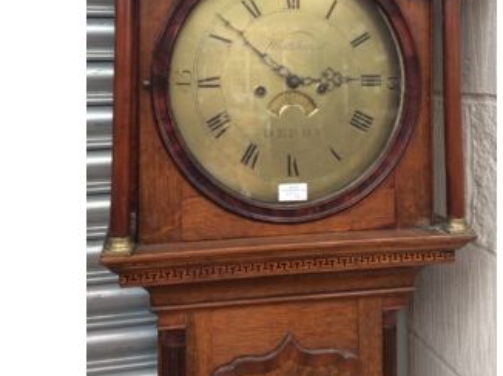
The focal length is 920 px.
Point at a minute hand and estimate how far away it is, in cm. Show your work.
Pixel: (270, 59)
Edge pixels: (218, 16), (309, 83)
Size in pixels = √((309 - 218)² + (83 - 16)²) = 113 px
Real size ≈ 15.0 cm
Depth = focal length · real size / size in pixels = 920 · 15.0 / 113 = 122.1 cm
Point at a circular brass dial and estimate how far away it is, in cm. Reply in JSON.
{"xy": [286, 82], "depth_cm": 122.4}
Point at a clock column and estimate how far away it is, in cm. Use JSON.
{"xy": [125, 114], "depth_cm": 116.4}
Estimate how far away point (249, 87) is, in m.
1.213
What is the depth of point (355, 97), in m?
1.249
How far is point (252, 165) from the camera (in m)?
1.220
